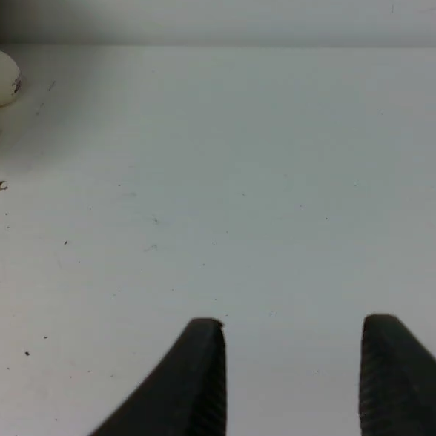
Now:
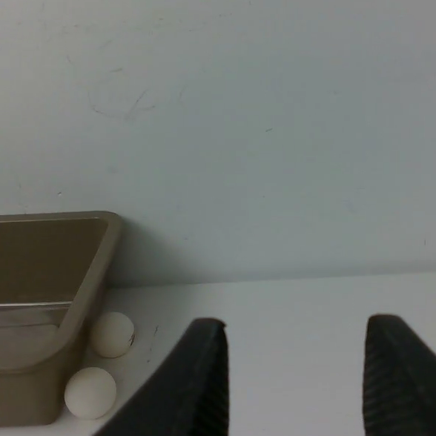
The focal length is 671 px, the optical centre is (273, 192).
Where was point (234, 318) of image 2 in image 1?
[153, 79]
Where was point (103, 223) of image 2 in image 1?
out of view
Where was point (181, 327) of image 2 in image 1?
[84, 84]
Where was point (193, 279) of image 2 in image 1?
[105, 41]
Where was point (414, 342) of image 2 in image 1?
on the gripper
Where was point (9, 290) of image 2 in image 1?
out of view
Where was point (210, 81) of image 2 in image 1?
out of view
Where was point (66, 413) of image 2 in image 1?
out of view
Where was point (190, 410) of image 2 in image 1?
on the gripper
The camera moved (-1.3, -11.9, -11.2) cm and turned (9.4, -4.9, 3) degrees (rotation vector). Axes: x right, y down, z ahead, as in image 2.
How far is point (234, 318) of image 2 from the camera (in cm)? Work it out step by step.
In image 1: (153, 79)
Lens distortion: small
With the camera's turn undone = (153, 79) rotated by (-9.4, 4.9, -3) degrees = (210, 196)
Disparity in y = 196 - 318 = -122 px
Pixels from centre = 196 - 192 = 4 px
Depth = (focal length * move down - pixels from centre * move ahead) / disparity = (671 * (-11.9) - 4 * (-11.2)) / (-122) = (-7984.9 - (-44.8)) / (-122) = -7940.1 / (-122) = 65.1 cm
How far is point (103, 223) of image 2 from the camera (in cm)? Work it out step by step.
In image 1: out of view, so can't triangulate
Estimated depth ~ 65.5 cm
